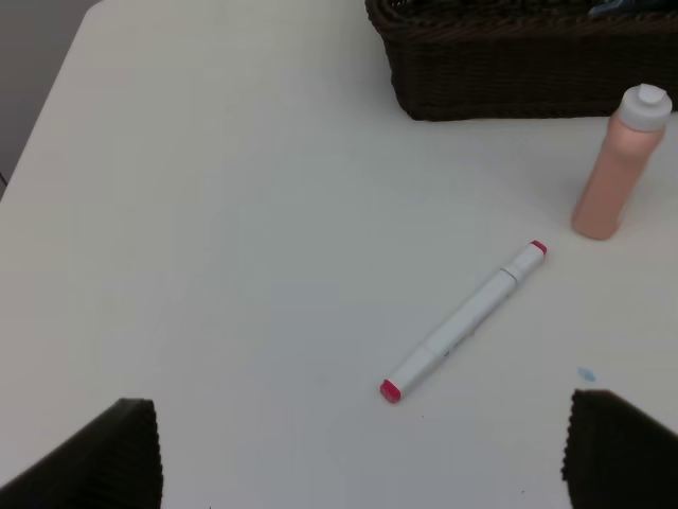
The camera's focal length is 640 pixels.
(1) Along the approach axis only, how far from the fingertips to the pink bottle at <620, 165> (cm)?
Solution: 26.2 cm
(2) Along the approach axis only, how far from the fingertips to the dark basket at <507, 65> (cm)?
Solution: 36.3 cm
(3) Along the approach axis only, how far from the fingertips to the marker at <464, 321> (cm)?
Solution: 23.5 cm
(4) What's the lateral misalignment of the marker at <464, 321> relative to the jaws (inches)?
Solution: 2.7 in to the right
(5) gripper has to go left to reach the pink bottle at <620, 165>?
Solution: no
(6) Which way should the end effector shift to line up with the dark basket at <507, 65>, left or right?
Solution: right
